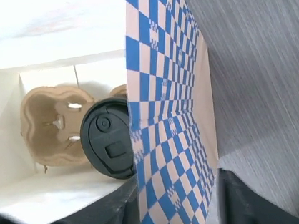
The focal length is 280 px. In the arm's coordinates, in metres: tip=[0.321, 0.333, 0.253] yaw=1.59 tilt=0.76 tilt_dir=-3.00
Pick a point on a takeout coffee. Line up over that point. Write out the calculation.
Takeout coffee: at (109, 145)
Going straight down, the gripper lands at: (208, 134)
Error right in the image ≈ -0.095 m
Error up in the image ≈ -0.004 m
Image right, in the arm's axes = (cos(yaw), sin(yaw)) = (cos(1.59), sin(1.59)) = (-0.019, 1.000)
Image up, in the arm's axes = (-sin(yaw), cos(yaw)) = (-1.000, -0.019)
Move = error right · image right + error up · image up = -0.095 · (-0.019, 1.000) + (-0.004) · (-1.000, -0.019) = (0.006, -0.095) m
New position = tip + move = (0.321, 0.333) + (0.006, -0.095) = (0.327, 0.238) m
Distance to move = √(0.006² + (-0.095)²) = 0.095 m
Lined up before moving (within 0.02 m)? 0.095 ≥ 0.02, so no
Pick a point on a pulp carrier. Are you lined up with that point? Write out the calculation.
Pulp carrier: at (51, 124)
Going straight down, the gripper lands at: (208, 134)
Error right in the image ≈ -0.221 m
Error up in the image ≈ 0.010 m
Image right, in the arm's axes = (cos(yaw), sin(yaw)) = (cos(1.59), sin(1.59)) = (-0.019, 1.000)
Image up, in the arm's axes = (-sin(yaw), cos(yaw)) = (-1.000, -0.019)
Move = error right · image right + error up · image up = -0.221 · (-0.019, 1.000) + 0.010 · (-1.000, -0.019) = (-0.006, -0.221) m
New position = tip + move = (0.321, 0.333) + (-0.006, -0.221) = (0.315, 0.112) m
Distance to move = √((-0.006)² + (-0.221)²) = 0.221 m
Lined up (within 0.02 m)? 0.221 ≥ 0.02, so no
